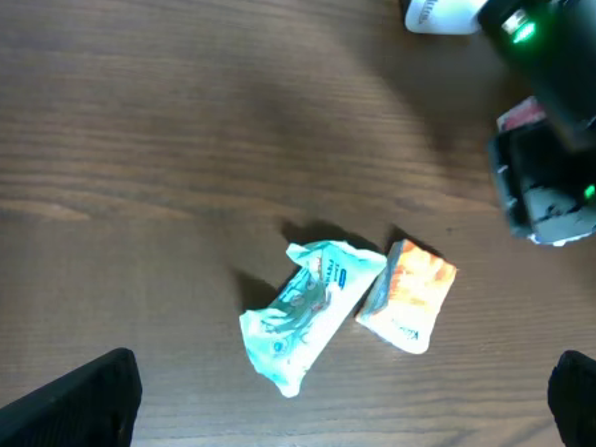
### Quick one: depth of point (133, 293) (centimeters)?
32.8 centimeters

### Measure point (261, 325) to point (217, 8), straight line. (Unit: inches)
11.3 inches

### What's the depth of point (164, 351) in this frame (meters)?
0.320 meters

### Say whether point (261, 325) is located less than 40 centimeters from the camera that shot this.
yes

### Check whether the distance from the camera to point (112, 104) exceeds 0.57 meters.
no

